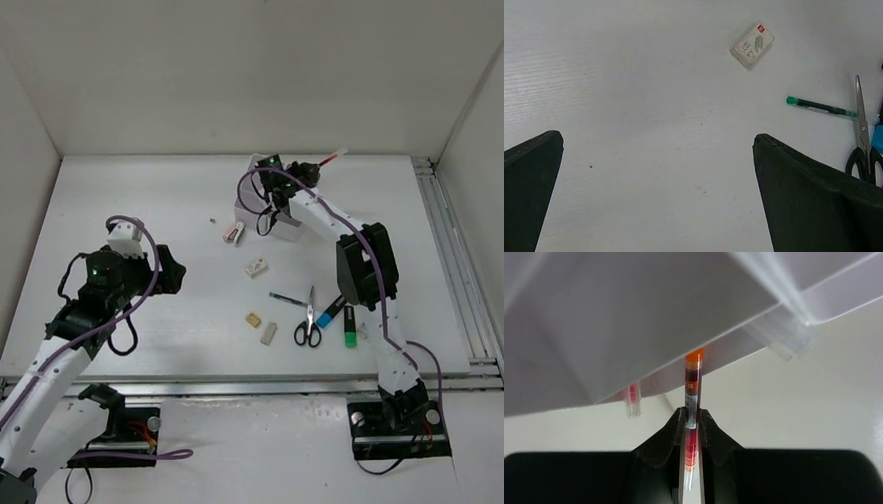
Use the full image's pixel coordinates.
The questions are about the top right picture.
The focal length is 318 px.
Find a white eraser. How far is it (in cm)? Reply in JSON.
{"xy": [753, 45], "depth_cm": 37.9}
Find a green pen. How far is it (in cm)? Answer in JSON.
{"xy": [821, 107], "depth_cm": 39.8}
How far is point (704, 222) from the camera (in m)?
0.33
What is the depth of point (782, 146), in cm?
12.1
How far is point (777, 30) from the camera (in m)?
0.41
